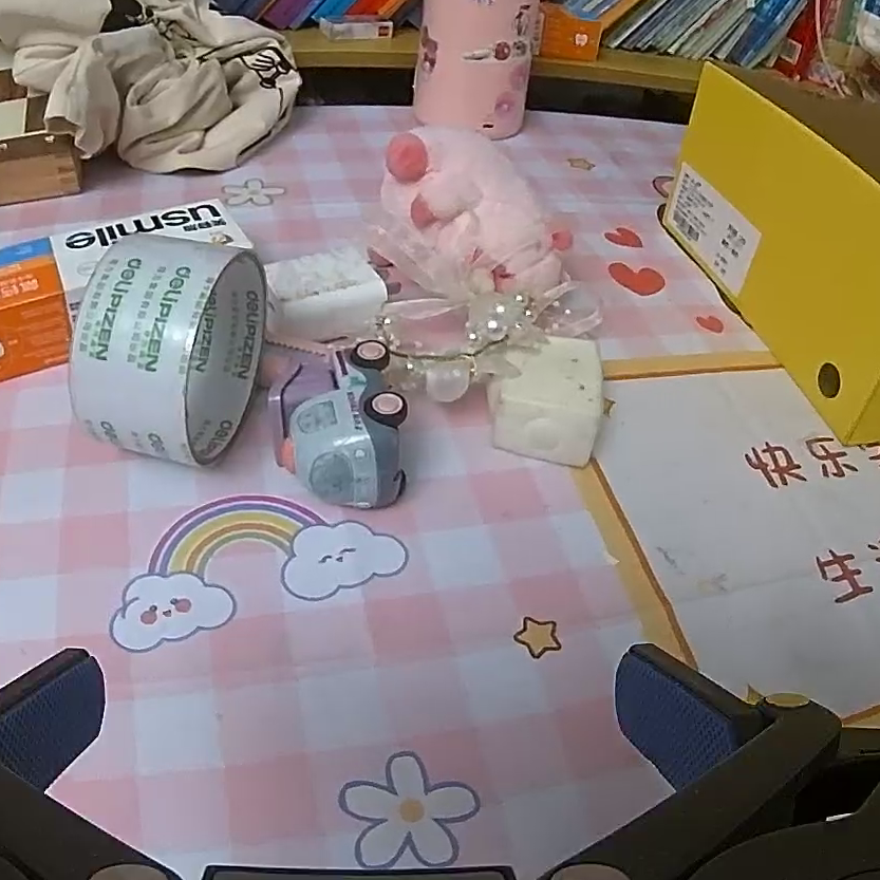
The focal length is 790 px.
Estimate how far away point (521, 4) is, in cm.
47.8
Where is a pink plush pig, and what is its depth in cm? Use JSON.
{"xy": [465, 210], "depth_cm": 35.9}
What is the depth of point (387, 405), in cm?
27.2
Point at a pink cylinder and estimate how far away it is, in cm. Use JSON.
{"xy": [479, 27], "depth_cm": 48.8}
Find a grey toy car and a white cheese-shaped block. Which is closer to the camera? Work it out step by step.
Grey toy car: at (344, 432), depth ≈ 26.9 cm
White cheese-shaped block: at (547, 400), depth ≈ 30.2 cm
Comparison: 26.9 < 30.2
Closer: grey toy car
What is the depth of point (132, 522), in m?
0.284
